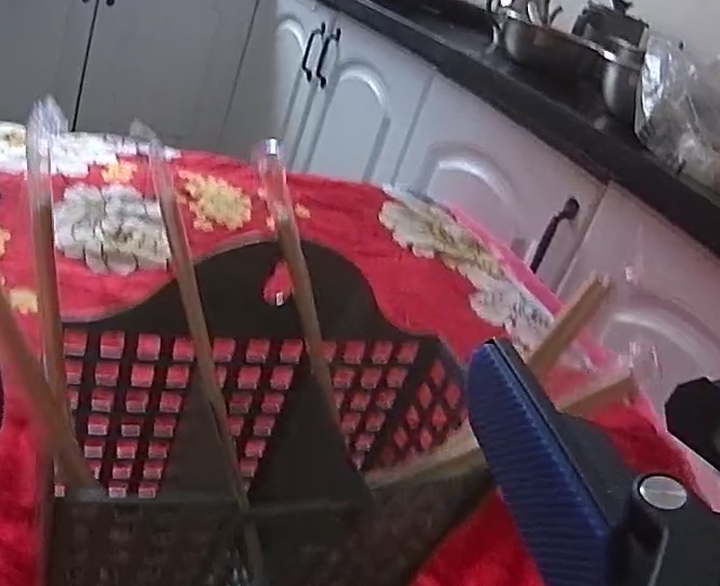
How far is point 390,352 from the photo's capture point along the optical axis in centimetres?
30.1

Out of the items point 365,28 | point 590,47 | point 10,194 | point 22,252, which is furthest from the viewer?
point 365,28

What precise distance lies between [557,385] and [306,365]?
0.312 metres

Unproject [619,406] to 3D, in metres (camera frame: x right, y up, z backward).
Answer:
(0.211, -0.096, -0.509)

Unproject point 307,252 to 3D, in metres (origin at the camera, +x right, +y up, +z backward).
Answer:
(-0.020, 0.015, -0.251)

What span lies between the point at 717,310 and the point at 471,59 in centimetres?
48.6

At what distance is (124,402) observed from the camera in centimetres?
25.7

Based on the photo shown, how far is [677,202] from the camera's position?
61.1 cm

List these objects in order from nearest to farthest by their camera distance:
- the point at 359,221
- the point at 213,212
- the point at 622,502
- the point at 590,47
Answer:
1. the point at 622,502
2. the point at 213,212
3. the point at 359,221
4. the point at 590,47

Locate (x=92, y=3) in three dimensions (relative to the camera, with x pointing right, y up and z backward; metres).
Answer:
(-0.635, 0.696, -1.417)

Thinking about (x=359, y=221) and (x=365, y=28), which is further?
(x=365, y=28)

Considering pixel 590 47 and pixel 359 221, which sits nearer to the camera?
pixel 359 221

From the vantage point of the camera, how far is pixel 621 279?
69.5cm

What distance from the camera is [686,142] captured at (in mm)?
616

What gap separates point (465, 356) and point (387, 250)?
0.154 metres

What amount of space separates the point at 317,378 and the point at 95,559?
0.112m

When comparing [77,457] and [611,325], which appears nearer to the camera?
[77,457]

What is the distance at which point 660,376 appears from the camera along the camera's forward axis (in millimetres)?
641

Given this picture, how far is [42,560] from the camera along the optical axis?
197 millimetres

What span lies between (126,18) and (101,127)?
305 millimetres

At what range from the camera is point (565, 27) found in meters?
1.442

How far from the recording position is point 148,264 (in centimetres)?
46.9

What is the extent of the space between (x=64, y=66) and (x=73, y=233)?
4.104 feet
